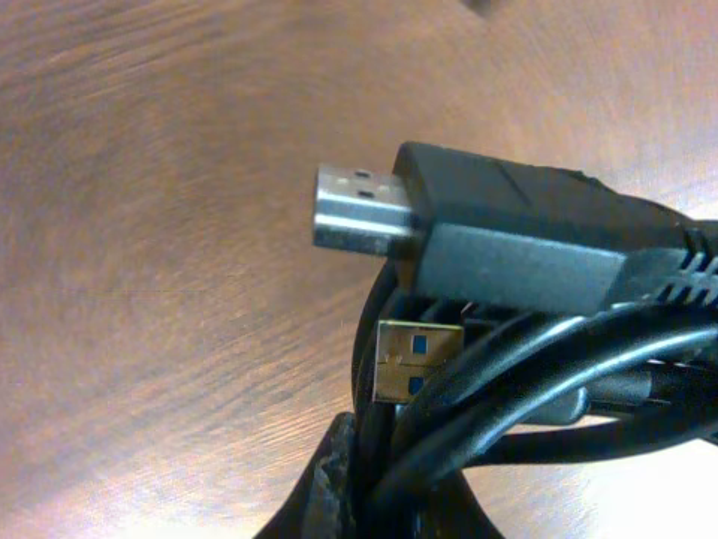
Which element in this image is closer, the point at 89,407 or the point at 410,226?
the point at 410,226

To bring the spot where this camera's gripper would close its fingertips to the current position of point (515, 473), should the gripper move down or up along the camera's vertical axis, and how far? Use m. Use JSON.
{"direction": "down", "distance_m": 0.076}

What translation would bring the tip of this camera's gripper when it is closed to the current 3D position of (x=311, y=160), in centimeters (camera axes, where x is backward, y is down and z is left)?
(-14.7, -8.7, 2.9)

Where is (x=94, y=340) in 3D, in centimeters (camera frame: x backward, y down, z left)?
(-24.7, 3.5, 12.9)

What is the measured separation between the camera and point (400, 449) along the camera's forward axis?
0.074 meters

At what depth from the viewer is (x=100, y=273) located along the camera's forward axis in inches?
9.65

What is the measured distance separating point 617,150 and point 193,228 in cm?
21.9

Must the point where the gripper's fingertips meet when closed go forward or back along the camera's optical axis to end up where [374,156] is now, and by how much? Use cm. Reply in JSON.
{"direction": "forward", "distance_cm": 14.8}

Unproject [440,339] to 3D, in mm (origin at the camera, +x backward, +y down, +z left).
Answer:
(-79, 11, -14)

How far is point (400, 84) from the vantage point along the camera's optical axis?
24.0 cm

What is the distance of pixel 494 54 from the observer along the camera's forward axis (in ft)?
0.784

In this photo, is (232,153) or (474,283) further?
(232,153)

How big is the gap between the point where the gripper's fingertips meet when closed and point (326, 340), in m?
0.155

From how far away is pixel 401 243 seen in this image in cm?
7.0

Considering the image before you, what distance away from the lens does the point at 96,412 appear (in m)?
0.250

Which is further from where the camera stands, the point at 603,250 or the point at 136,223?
the point at 136,223

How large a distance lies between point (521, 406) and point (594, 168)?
0.211 m

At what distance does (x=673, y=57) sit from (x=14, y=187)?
335mm

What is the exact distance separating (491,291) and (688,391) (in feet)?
0.139

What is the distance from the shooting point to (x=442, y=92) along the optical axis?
0.788 feet

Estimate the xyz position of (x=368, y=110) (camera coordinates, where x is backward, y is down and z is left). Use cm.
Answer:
(-24.1, -7.9, -0.5)

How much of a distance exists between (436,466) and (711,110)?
27.1 centimetres

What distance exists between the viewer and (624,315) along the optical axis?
75mm

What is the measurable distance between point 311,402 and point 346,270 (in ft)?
0.229

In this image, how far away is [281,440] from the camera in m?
0.252
